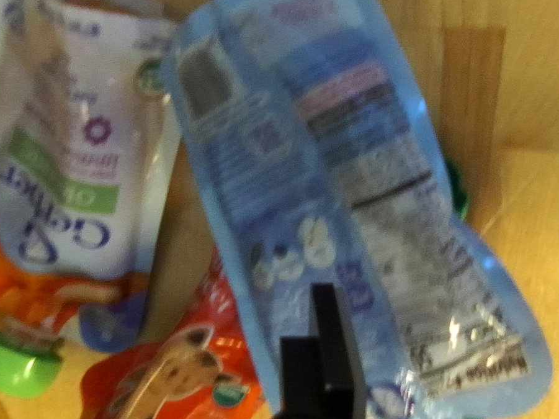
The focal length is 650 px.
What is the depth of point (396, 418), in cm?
17.4
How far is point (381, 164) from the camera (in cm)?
15.7
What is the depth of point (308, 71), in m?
0.16
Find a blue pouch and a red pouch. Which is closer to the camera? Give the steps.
Blue pouch: at (308, 132), depth ~ 16.3 cm
Red pouch: at (171, 393), depth ~ 20.3 cm
Comparison: 16.3 < 20.3
Answer: blue pouch
